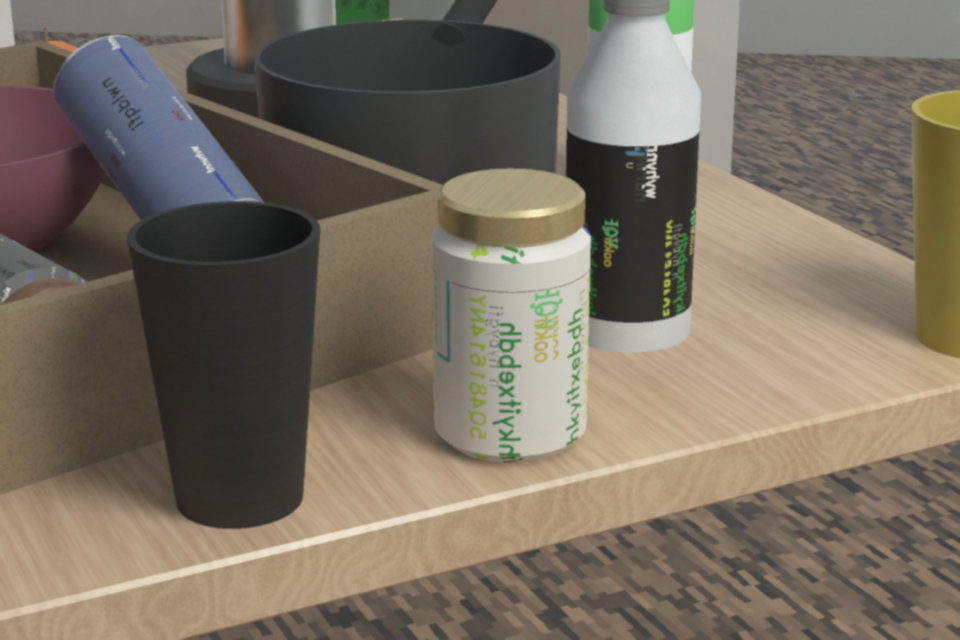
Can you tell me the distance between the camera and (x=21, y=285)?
74.6 cm

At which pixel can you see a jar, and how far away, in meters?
[510,314], 0.704 meters

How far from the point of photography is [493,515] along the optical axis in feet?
2.333

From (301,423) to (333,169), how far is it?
0.231m

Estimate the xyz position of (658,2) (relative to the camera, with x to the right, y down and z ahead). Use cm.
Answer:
(8.0, -14.2, 79.8)

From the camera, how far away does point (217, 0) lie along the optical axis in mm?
4204

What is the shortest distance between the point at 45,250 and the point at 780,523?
123.1 centimetres

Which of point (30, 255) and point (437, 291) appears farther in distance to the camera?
point (30, 255)

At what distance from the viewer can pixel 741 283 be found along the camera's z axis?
3.038 ft

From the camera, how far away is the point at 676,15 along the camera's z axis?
3.237 ft

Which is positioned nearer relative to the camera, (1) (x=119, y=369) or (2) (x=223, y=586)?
(2) (x=223, y=586)

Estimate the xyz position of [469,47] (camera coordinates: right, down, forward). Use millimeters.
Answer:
(-6, -163, 1066)

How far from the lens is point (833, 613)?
184.2 cm

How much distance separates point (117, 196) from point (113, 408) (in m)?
0.341

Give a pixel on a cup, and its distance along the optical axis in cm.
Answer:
(230, 353), 64.9 cm

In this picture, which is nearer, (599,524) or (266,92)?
(599,524)

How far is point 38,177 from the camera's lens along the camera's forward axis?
893 mm

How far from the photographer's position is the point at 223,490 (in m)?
0.676

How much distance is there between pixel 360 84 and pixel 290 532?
452mm
